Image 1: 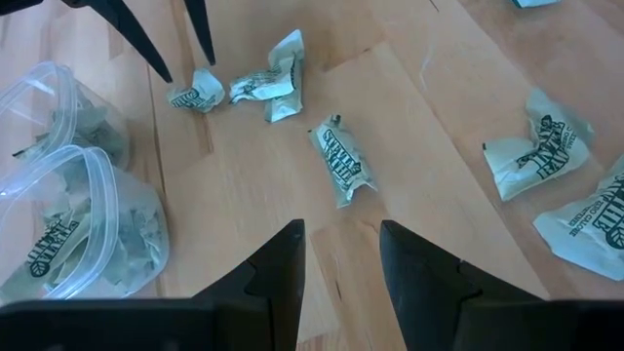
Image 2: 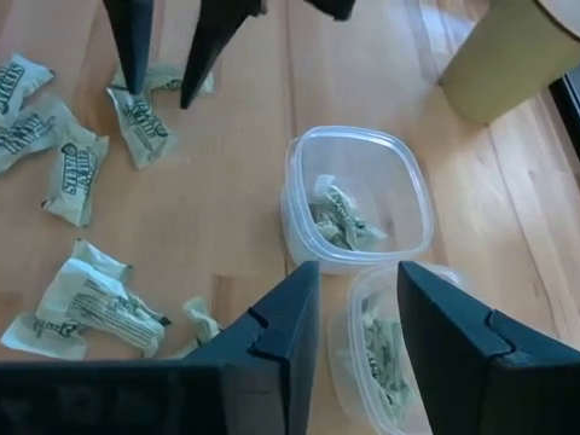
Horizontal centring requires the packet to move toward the right.
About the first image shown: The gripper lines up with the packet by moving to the right.
